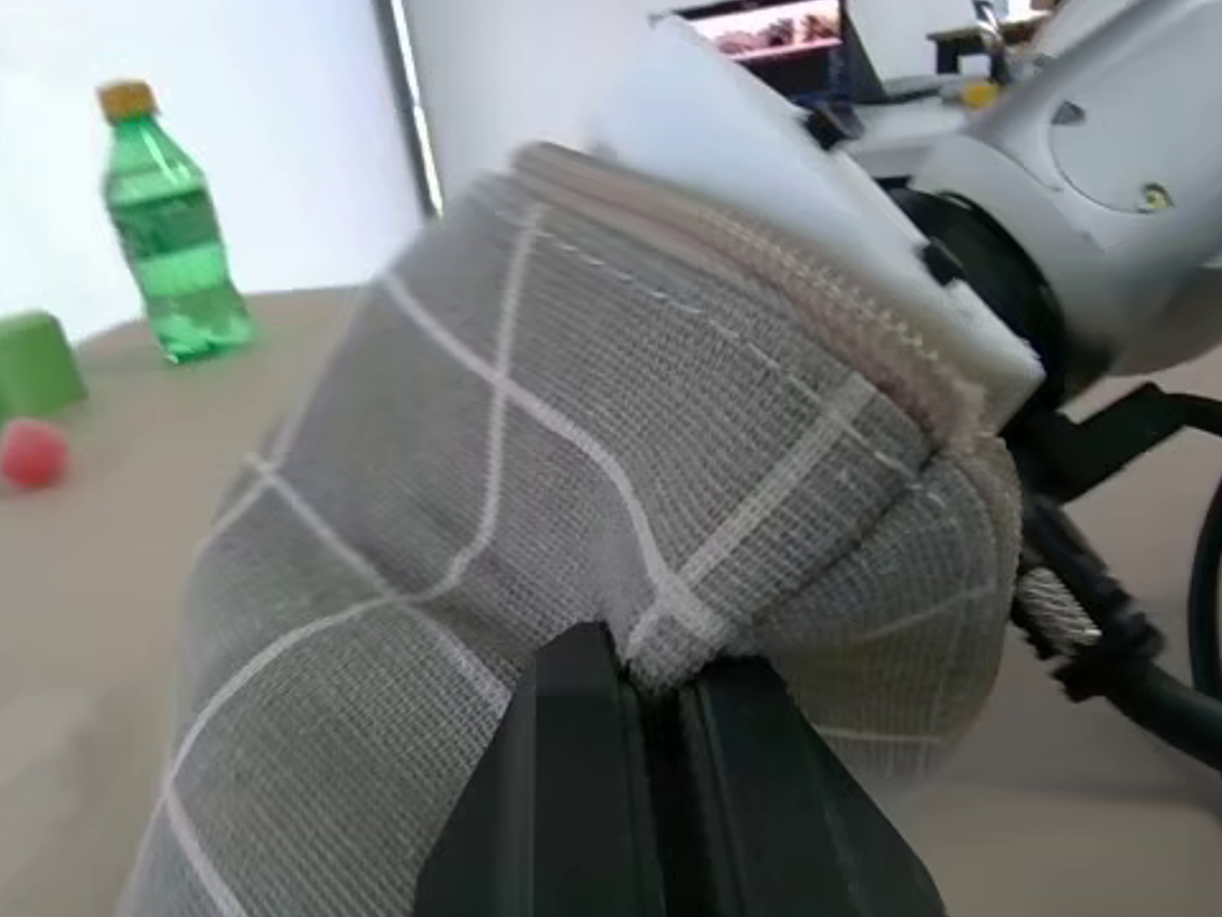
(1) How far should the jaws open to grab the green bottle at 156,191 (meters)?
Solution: I'd estimate 0.062 meters.
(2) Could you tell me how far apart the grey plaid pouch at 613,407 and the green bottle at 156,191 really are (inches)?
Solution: Just about 24.4 inches.
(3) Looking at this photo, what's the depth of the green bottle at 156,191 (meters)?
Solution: Depth: 0.620 meters.
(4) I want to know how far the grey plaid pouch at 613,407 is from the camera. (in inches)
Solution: 3.8 inches, roughly.
